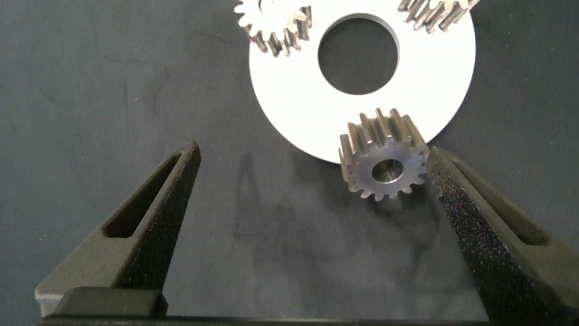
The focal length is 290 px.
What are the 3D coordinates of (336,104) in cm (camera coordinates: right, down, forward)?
(3.0, -3.7, 18.6)

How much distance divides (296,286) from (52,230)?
0.183m

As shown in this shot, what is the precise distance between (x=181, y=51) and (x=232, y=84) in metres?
0.043

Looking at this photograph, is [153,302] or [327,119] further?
[327,119]

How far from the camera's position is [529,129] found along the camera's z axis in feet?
0.592

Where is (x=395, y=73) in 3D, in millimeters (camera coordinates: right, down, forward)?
(66, -55, 182)

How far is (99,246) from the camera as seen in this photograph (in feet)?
0.240

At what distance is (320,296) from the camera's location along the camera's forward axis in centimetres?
19.8

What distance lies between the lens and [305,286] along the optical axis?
19.9cm

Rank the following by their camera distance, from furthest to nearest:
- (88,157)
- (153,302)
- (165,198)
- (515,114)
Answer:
1. (88,157)
2. (515,114)
3. (165,198)
4. (153,302)

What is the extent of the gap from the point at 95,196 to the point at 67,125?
55 mm

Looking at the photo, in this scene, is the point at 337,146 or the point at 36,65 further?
the point at 36,65

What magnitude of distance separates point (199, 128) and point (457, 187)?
15.9 cm

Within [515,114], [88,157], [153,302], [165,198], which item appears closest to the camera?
[153,302]

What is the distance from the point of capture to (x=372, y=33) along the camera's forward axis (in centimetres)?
18.6

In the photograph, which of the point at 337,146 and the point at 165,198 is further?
the point at 337,146

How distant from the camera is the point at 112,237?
7.8cm

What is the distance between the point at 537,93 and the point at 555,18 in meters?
0.045

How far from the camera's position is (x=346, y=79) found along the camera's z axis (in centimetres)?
18.8

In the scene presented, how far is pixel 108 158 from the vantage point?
208 mm

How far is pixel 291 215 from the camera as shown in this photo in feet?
0.648

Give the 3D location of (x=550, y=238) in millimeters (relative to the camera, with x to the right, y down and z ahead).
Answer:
(71, 21, 79)

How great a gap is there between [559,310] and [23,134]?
301mm
